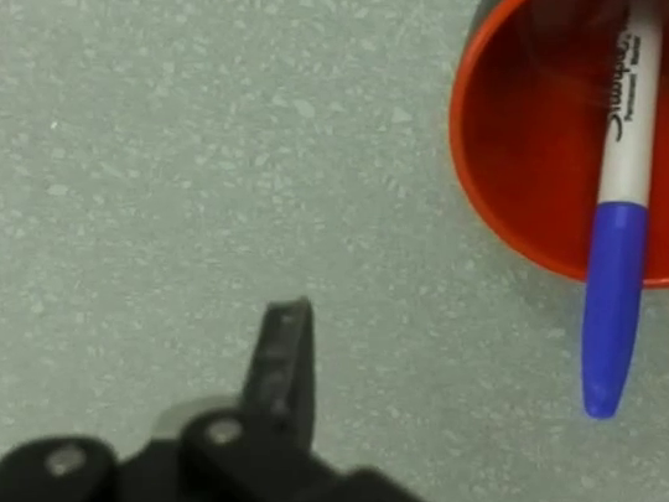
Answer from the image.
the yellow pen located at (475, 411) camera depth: can't see any yellow pen
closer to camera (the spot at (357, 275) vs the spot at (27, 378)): the spot at (357, 275)
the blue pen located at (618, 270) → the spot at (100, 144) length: 21 centimetres
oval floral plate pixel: not in frame
